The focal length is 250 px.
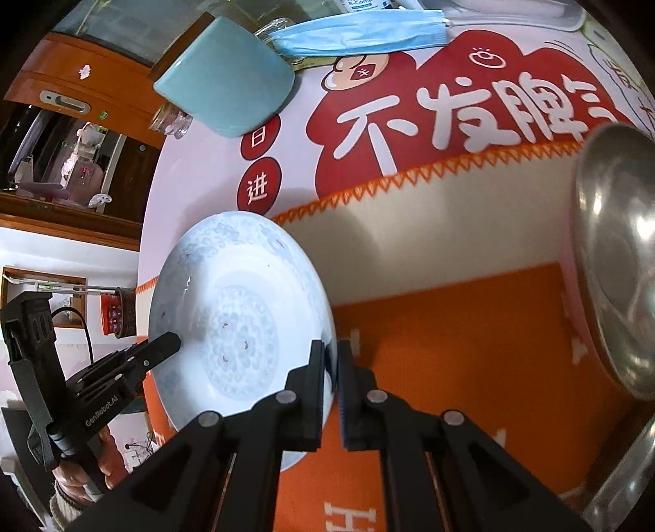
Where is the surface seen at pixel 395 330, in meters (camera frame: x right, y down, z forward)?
(0.039, 0.028, 0.140)

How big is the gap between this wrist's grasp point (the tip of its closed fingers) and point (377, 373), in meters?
0.04

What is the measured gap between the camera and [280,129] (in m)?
0.21

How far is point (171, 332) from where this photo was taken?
0.586 feet

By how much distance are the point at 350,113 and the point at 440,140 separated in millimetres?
79

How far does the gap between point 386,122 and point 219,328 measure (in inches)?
7.88

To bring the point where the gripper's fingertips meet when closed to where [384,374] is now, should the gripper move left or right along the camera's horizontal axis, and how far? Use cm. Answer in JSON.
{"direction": "right", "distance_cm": 3.2}

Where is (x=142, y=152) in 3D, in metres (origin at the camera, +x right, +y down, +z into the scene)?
(-0.968, -0.670, 0.897)

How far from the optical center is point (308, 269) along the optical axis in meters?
0.12

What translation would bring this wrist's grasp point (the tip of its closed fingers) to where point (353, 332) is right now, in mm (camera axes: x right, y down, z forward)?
(14, -5, 23)

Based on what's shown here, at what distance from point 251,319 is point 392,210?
0.12 meters

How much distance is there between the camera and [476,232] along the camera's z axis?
0.12m

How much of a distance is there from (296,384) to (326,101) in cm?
22.4

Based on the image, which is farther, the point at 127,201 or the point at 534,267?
the point at 127,201

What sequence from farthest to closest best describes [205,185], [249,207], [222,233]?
[205,185]
[249,207]
[222,233]

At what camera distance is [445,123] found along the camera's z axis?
0.13m

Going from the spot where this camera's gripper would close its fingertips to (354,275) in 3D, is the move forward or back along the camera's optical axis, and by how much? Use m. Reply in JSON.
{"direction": "forward", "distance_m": 0.027}

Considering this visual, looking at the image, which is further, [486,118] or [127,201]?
[127,201]

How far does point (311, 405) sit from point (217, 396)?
13.2 cm

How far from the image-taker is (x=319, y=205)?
173 millimetres

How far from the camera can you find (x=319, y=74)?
7.60 inches

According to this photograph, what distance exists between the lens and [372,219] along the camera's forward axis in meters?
0.15

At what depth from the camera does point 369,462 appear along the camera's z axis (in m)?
0.14

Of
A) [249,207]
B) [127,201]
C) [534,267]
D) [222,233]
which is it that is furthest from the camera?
[127,201]

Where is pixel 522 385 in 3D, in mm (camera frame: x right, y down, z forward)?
(109, 58, 101)

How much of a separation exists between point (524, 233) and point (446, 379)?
9.6 centimetres
